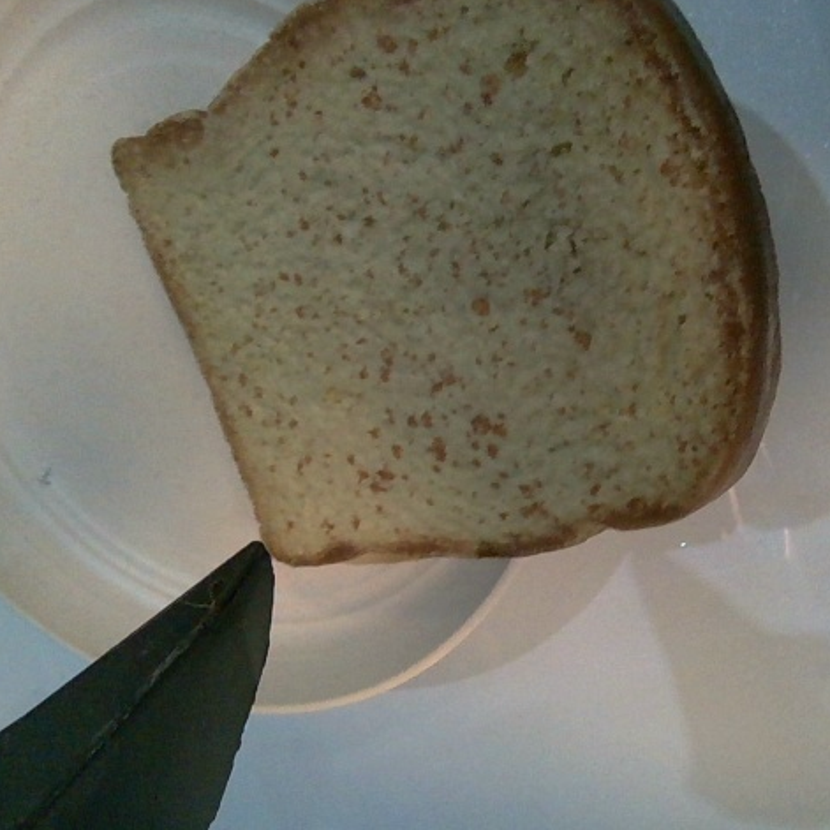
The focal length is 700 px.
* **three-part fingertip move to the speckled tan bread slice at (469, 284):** left by 1.4cm / up by 2.6cm / forward by 4.7cm
